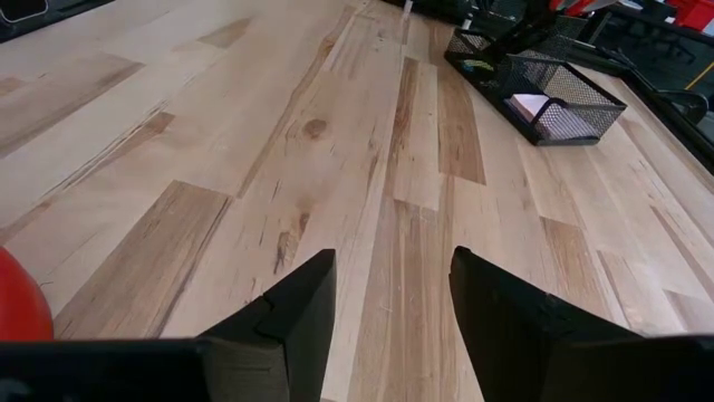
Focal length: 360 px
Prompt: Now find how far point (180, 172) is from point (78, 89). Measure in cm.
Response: 11.7

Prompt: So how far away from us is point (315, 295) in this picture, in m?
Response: 0.075

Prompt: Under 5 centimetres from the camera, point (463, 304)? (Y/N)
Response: N.

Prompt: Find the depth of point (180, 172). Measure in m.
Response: 0.232

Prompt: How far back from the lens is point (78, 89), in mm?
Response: 264

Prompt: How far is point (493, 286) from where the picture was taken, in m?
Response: 0.077

